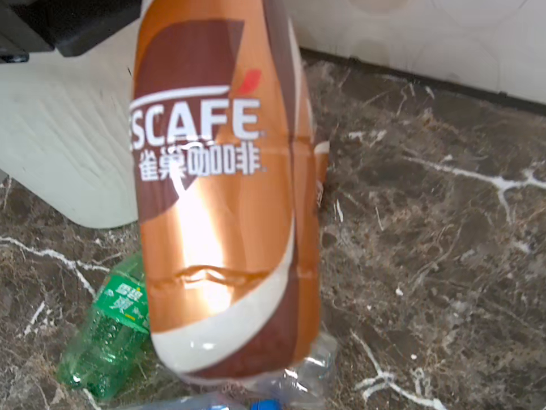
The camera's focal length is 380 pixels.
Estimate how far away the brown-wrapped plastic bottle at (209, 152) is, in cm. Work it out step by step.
Physical span ≈ 5.1 cm
Opposite edges: (133, 160), (314, 143)
Span in the image = √((314 - 133)² + (160 - 143)²) = 182 px
Depth = focal length × physical span / span in the image = 380 × 5.1 / 182 = 10.6 cm
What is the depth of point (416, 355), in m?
0.327
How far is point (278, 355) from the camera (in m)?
0.106
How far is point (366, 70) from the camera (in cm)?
49.4
